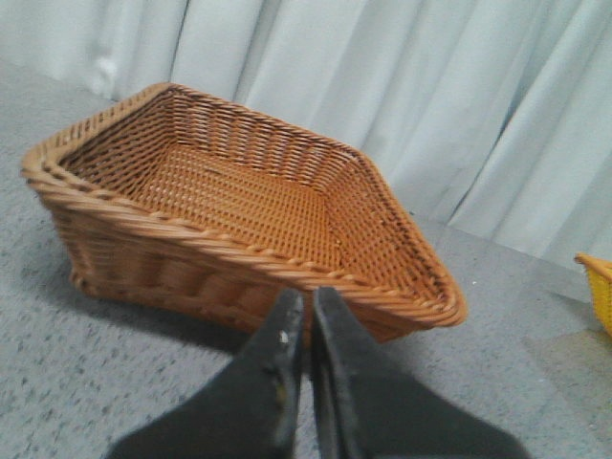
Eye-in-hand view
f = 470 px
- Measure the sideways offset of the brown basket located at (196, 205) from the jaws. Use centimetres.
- That's 8.2 cm left.
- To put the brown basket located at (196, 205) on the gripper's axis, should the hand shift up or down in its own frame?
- You'd move down.
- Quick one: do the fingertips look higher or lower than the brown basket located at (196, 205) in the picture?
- The fingertips are lower in the picture.
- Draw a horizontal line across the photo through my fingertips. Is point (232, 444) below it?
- Yes.
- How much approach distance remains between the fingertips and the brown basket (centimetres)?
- The brown basket: 25.1 cm.
